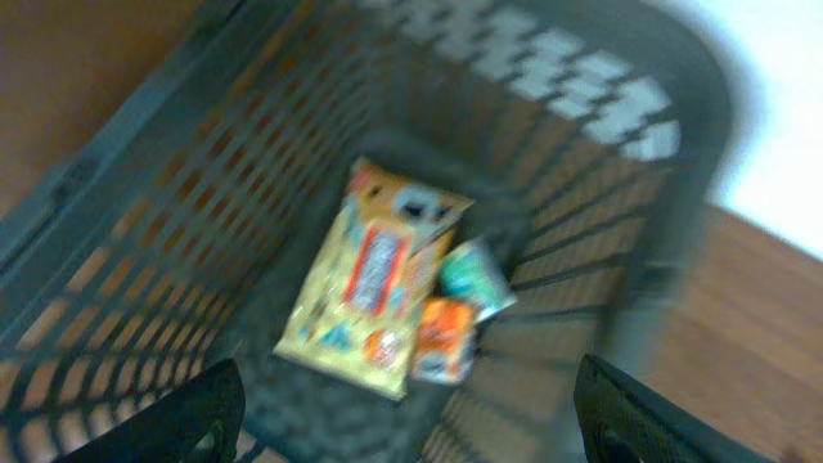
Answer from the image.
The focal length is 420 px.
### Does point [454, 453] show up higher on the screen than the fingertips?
Nope

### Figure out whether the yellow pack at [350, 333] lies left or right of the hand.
left

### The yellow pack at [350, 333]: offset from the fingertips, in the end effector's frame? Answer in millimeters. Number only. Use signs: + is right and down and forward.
(-60, 198, 254)

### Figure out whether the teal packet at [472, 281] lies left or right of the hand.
right

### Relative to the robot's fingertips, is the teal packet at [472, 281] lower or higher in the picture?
Higher

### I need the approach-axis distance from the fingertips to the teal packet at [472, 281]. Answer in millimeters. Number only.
277

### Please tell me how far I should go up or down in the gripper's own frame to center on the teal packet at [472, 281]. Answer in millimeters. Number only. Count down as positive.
151

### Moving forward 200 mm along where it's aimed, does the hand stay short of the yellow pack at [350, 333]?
Yep

